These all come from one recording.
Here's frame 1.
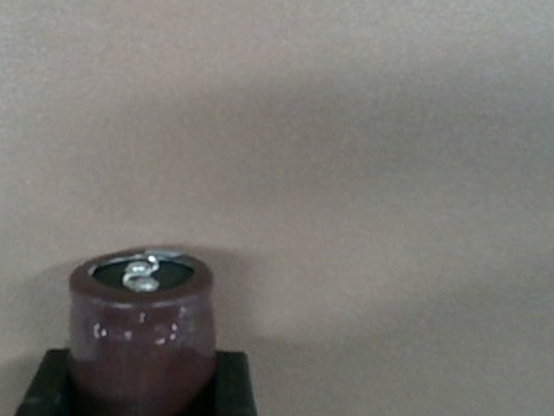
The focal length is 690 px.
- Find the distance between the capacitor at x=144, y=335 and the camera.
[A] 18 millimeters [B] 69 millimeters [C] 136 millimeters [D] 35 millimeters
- [C] 136 millimeters
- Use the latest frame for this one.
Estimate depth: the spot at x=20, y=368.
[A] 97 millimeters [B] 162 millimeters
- [B] 162 millimeters
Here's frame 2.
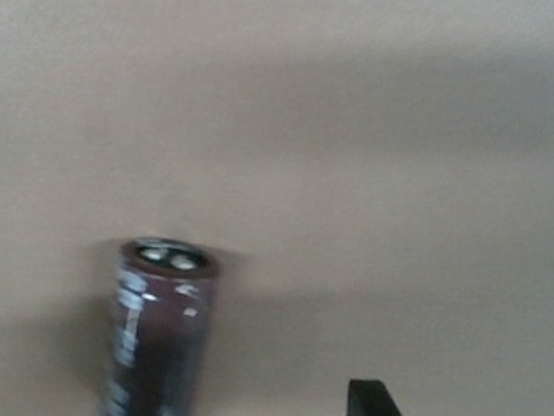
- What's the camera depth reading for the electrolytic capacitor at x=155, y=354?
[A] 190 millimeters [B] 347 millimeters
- [A] 190 millimeters
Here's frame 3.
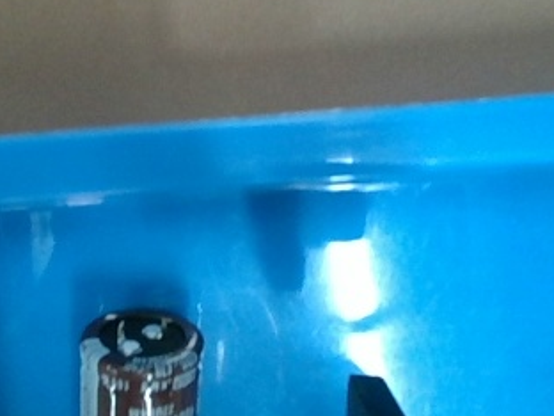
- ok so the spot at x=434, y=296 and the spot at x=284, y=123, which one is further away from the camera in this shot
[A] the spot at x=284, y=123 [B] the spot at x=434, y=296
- [B] the spot at x=434, y=296
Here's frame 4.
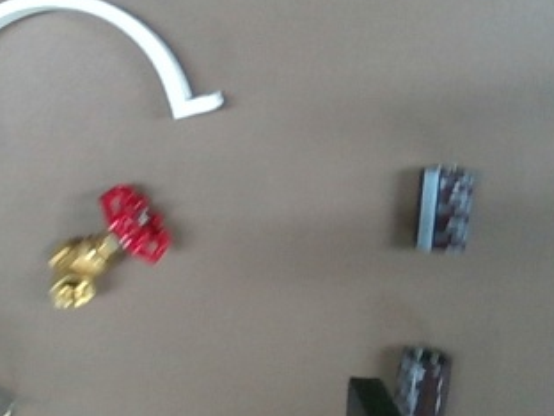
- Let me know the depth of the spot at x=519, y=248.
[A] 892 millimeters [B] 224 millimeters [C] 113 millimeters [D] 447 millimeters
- [D] 447 millimeters
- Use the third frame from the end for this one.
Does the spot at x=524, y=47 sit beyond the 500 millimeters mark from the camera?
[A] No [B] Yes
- [A] No
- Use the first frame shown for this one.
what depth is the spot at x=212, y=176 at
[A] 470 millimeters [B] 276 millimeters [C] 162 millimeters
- [C] 162 millimeters
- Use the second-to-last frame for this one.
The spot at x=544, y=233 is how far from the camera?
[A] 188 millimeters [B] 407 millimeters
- [A] 188 millimeters
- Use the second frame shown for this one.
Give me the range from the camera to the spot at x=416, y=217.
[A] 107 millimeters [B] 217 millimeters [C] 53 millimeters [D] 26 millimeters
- [B] 217 millimeters
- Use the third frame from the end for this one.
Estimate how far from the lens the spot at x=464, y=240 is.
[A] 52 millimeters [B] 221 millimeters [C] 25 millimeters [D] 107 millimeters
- [B] 221 millimeters
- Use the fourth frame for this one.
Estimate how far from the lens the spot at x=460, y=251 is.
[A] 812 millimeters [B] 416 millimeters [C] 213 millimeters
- [B] 416 millimeters
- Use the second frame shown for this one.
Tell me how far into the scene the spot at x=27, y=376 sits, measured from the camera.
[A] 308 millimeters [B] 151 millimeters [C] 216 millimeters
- [C] 216 millimeters
